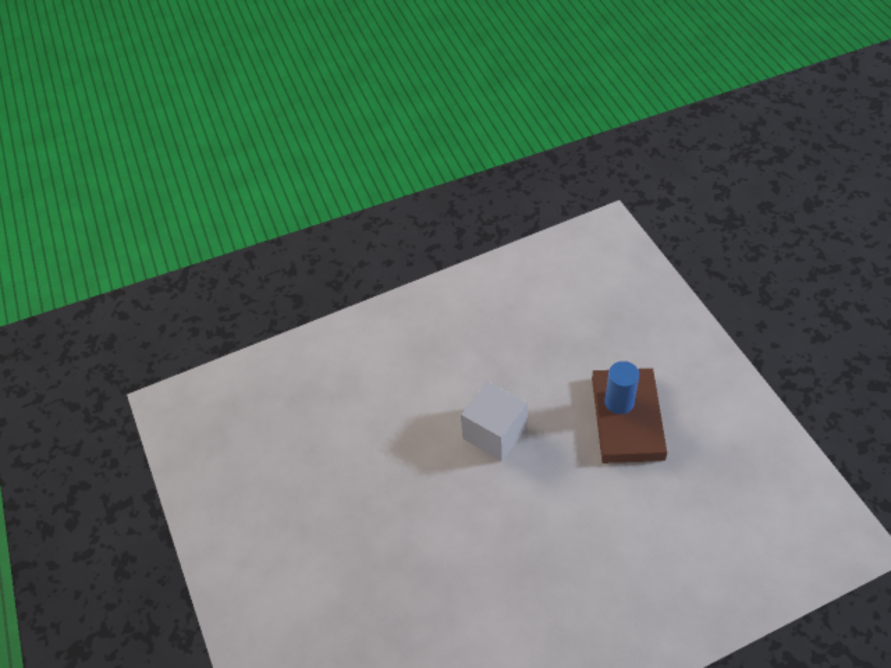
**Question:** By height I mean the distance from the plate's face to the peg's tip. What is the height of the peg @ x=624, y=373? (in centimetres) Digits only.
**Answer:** 3.7

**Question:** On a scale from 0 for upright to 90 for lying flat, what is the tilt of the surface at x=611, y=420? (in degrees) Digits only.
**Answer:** 89

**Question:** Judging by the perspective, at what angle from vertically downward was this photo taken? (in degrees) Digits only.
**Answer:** 36

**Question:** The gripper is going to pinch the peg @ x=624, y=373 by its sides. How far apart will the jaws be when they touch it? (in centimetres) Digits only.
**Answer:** 2.1

